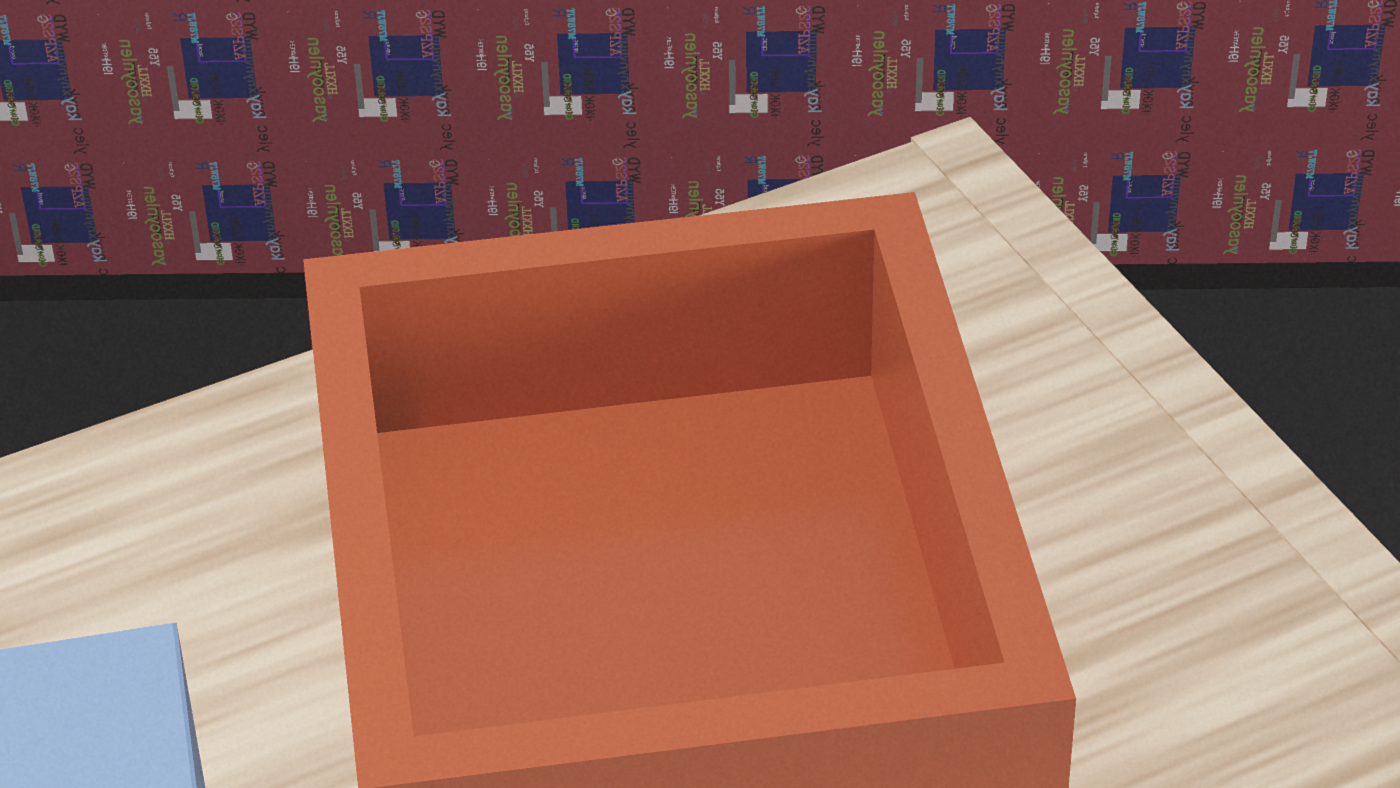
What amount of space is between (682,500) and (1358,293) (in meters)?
0.858

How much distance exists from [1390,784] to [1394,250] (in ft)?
2.209

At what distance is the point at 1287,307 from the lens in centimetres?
126.6

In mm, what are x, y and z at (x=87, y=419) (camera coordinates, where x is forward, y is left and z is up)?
(1232, 223, -9)

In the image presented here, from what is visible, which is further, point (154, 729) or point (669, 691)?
point (669, 691)

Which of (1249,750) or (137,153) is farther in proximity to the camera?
(137,153)

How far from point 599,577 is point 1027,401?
69 millimetres

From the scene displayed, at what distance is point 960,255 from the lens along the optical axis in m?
0.494

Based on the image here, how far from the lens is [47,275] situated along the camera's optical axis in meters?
1.081

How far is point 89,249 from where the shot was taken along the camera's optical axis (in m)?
1.073

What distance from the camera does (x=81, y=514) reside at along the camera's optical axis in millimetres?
457

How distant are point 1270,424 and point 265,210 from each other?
0.383 metres

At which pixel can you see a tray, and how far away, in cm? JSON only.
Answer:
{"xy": [677, 513], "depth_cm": 45.1}

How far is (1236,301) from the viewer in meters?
1.269

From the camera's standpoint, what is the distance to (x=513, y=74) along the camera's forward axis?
102.5cm

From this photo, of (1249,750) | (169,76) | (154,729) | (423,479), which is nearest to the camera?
(154,729)

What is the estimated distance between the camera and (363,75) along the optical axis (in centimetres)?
102.6

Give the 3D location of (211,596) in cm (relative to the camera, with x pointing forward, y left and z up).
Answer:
(44.5, 6.4, -2.7)
